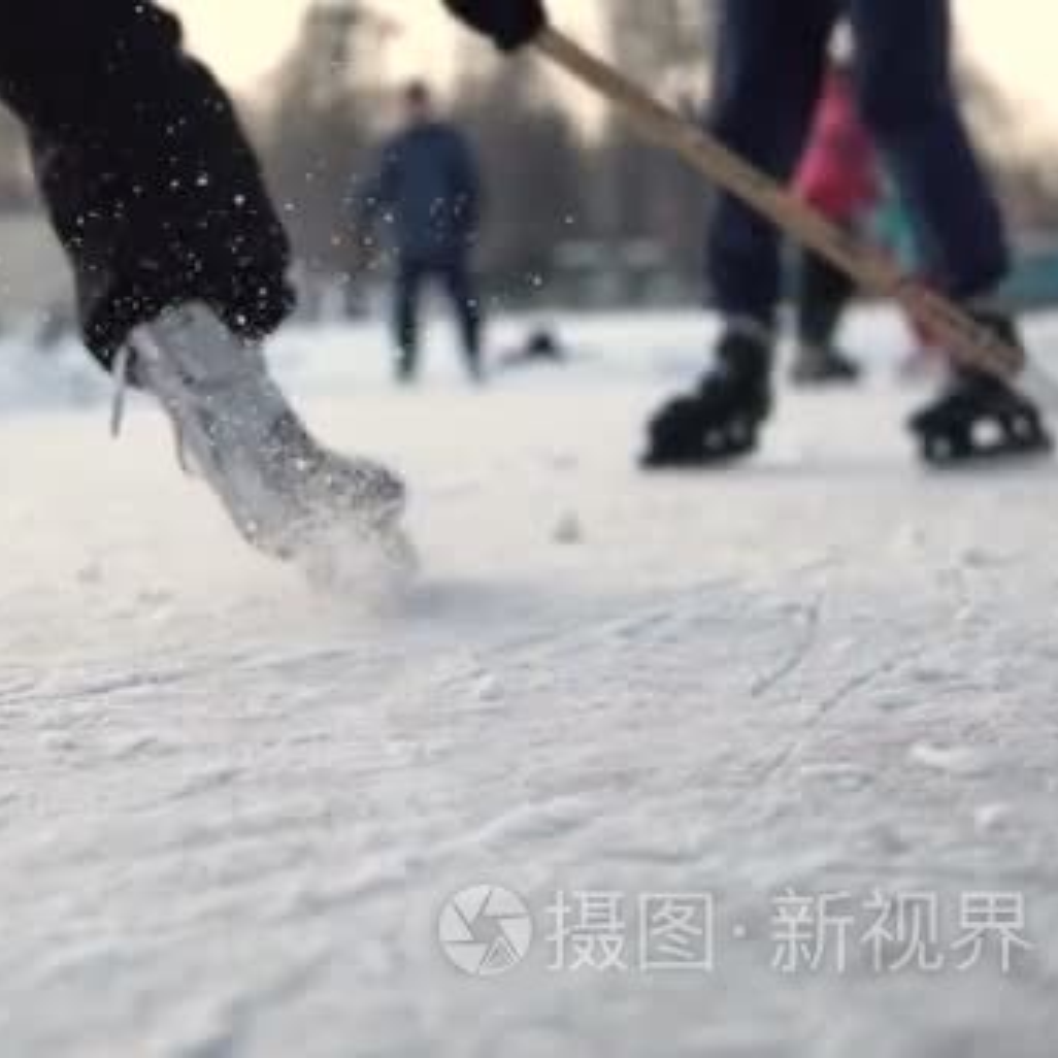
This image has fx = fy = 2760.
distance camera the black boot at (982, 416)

Approx. 4.85 m.

